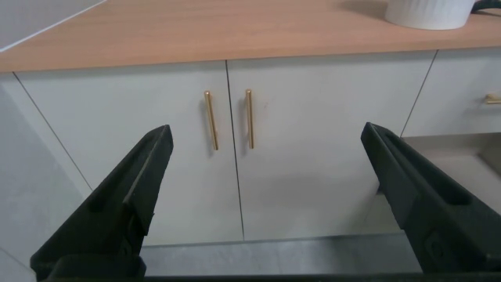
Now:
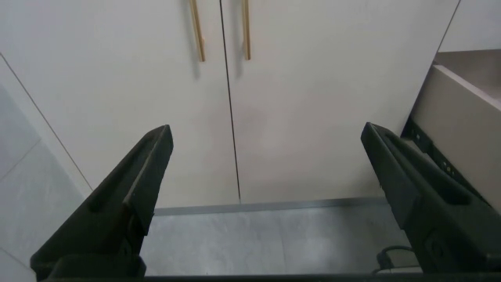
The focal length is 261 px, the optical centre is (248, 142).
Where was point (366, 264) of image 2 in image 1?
out of view
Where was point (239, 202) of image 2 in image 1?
[243, 238]
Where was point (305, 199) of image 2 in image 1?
[299, 236]
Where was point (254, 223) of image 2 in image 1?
[255, 253]
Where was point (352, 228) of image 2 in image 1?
[341, 259]
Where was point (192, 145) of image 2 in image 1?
[204, 200]
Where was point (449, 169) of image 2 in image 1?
hidden
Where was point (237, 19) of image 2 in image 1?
[243, 120]
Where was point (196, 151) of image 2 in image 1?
[208, 204]
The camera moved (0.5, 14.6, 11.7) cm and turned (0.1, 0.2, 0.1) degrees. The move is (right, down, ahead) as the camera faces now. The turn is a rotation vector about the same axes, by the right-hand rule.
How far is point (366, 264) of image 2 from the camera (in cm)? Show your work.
Match in image 1: out of view, so can't triangulate
Depth by eye ≈ 69.9 cm
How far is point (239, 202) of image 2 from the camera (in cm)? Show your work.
Match in image 1: (243, 238)
Lens distortion: small
Without the rotation = (243, 238) rotated by (-0.1, -0.2, -0.1) degrees = (242, 239)
Parallax in y = 239 - 202 = 37 px
Pixels from centre = 239 - 142 = 97 px
Depth = (focal length * move down - pixels from centre * move ahead) / parallax = (261 * 14.6 - 97 * 11.7) / 37 = (3810.6 - 1134.9) / 37 = 2675.7 / 37 = 72.3 cm
